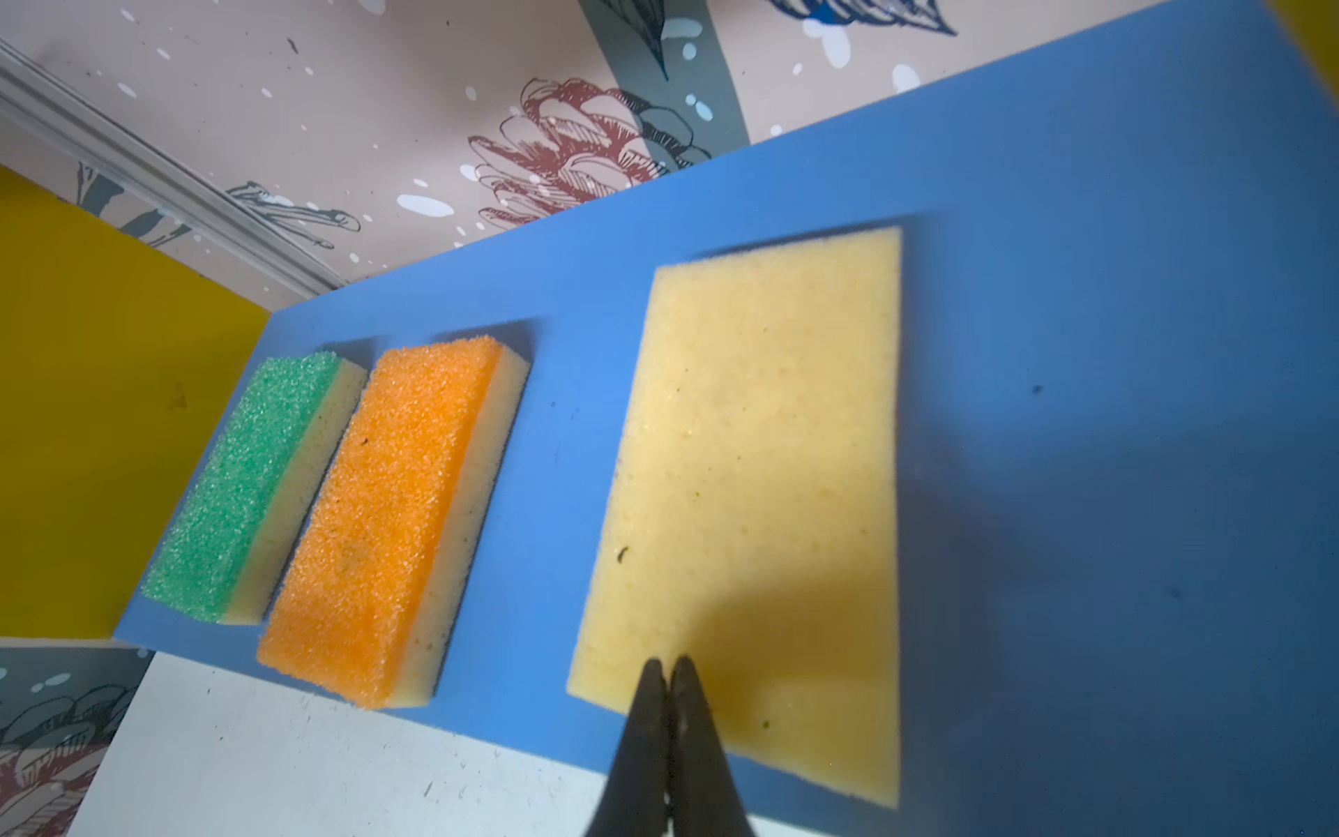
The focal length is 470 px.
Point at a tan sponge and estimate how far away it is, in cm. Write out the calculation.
Position in the image: (761, 471)
Opposite edges: (733, 752), (734, 255)
Size in the image = √((734 − 733)² + (752 − 255)²) = 497 px
Actual size ≈ 12.0 cm
Depth = focal length × actual size ÷ size in the image = 470 × 12.0 ÷ 497 = 11.3 cm
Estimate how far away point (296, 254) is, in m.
0.638
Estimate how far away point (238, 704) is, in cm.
40.7
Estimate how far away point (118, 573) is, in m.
0.261
